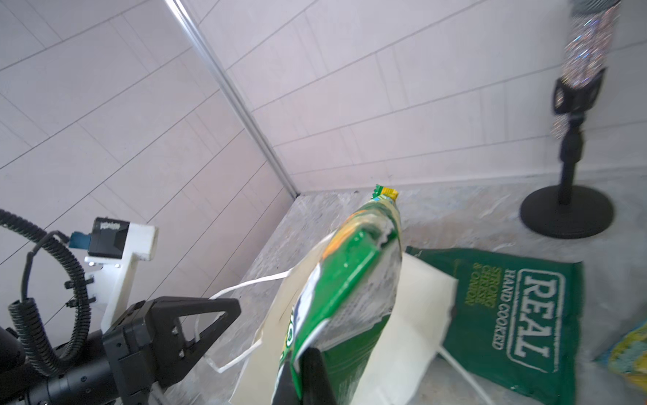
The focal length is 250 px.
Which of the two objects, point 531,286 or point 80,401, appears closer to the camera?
point 80,401

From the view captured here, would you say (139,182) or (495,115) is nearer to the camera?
(495,115)

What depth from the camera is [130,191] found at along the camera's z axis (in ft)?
1.97

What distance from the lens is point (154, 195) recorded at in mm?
641

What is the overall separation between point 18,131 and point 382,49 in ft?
2.49

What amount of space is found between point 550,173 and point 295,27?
0.62 meters

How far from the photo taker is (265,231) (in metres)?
0.92

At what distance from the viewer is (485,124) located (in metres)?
0.55

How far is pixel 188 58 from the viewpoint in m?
0.72

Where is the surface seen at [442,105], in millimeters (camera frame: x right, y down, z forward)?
(249, -188, 563)

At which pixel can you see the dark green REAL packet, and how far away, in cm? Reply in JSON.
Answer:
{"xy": [515, 321], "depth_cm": 38.2}

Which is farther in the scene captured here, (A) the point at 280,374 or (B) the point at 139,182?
(B) the point at 139,182

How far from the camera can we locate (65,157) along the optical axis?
510mm

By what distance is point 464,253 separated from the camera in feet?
1.53

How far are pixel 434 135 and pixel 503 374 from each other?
0.45 m

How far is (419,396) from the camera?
1.195 feet

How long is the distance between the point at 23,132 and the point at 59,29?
0.22 metres

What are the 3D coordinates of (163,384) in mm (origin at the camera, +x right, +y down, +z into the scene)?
(-147, 156, 202)
